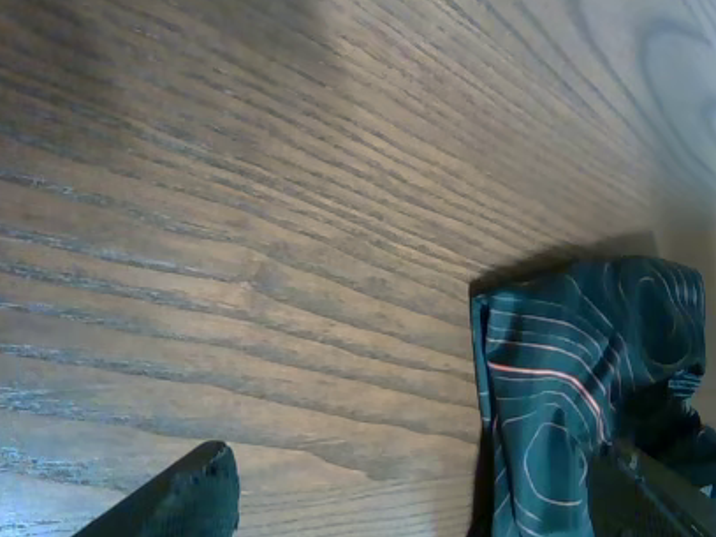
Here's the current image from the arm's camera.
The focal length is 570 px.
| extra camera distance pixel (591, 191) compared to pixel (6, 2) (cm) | 16 |
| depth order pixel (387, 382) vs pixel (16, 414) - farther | pixel (387, 382) |
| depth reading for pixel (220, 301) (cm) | 18 |
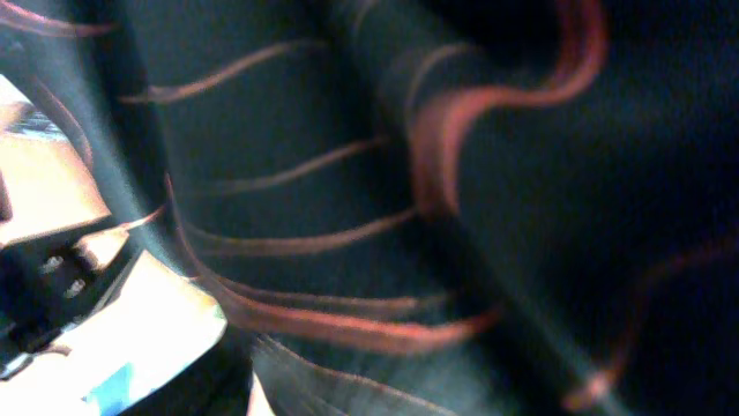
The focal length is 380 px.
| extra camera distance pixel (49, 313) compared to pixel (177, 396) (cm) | 18 |
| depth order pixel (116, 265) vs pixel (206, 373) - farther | pixel (116, 265) |
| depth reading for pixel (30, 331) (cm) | 23 |
